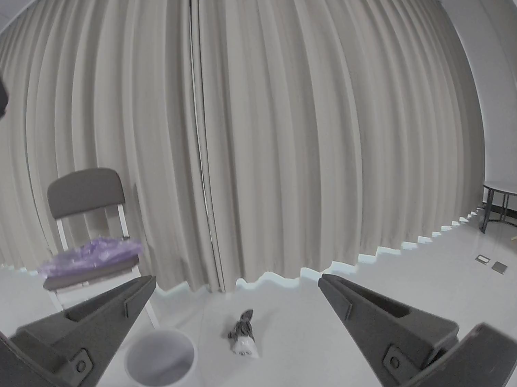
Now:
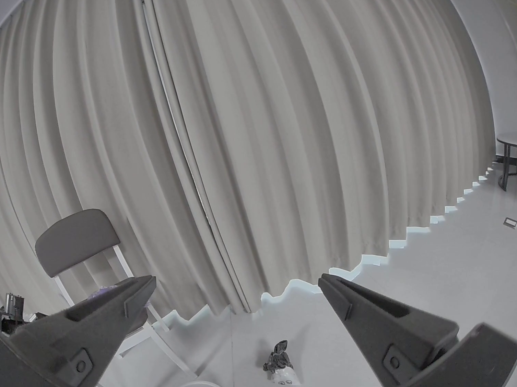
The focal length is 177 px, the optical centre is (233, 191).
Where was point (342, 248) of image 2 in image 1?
[315, 251]
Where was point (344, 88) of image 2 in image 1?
[340, 114]
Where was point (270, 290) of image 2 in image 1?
[246, 277]
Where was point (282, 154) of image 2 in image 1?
[277, 158]
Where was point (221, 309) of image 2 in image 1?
[199, 286]
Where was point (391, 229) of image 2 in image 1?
[362, 243]
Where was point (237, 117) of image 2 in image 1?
[246, 120]
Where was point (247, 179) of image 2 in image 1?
[244, 171]
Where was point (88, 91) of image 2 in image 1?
[128, 70]
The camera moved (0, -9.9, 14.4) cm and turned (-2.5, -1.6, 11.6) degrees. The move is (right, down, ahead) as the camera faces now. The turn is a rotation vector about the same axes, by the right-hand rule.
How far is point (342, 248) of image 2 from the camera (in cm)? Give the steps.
In image 1: (315, 251)
Lens distortion: too large to triangulate
Depth ≈ 81.8 cm
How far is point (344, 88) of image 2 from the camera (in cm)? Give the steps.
In image 1: (340, 114)
Lens distortion: too large to triangulate
Depth ≈ 66.8 cm
